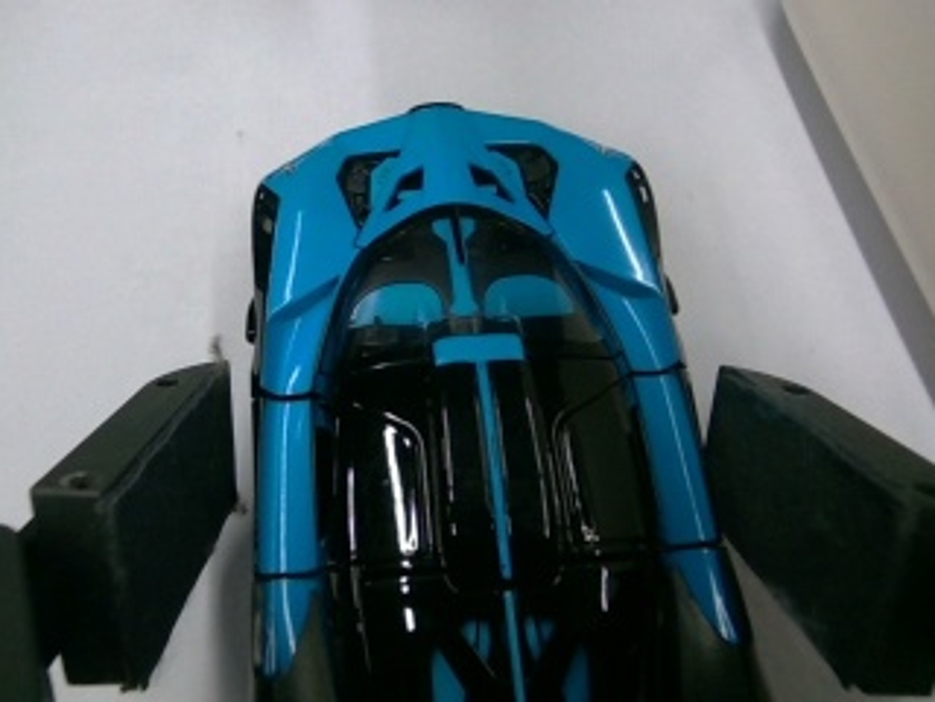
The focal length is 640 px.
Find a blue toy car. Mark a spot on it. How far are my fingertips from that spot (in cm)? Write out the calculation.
Where the fingertips would meet: pixel (455, 388), depth ≈ 11.2 cm
Blue toy car: pixel (495, 563), depth ≈ 6.7 cm
Ahead = object depth - fingertip depth = 6.7 - 11.2 = -4.5 cm
Right of the fingertips ≈ 0.1 cm
Down from the fingertips ≈ 1.6 cm
Straight-line distance = √(ahead² + right² + down²) = √((-4.5)² + 0.1² + 1.6²) = 4.8 cm
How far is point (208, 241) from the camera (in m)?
0.132
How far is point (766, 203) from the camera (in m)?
0.134
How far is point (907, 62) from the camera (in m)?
0.150
